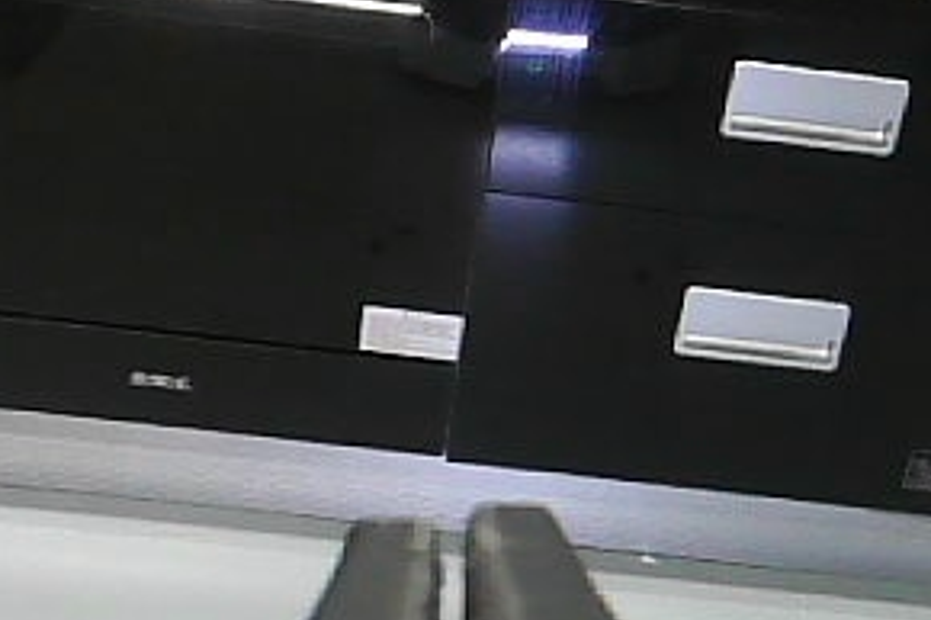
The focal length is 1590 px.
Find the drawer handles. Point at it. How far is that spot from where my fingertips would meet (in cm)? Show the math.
Where the fingertips would meet: pixel (440, 616), depth ≈ 12.0 cm
Drawer handles: pixel (810, 107), depth ≈ 147.7 cm
Ahead = object depth - fingertip depth = 147.7 - 12.0 = 135.7 cm
Right of the fingertips ≈ 34.7 cm
Down from the fingertips ≈ -13.4 cm
Distance = √(ahead² + right² + down²) = √(135.7² + 34.7² + (-13.4)²) = 140.7 cm
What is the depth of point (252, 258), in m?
1.54
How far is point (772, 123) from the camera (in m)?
1.48
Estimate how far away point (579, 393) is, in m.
1.61
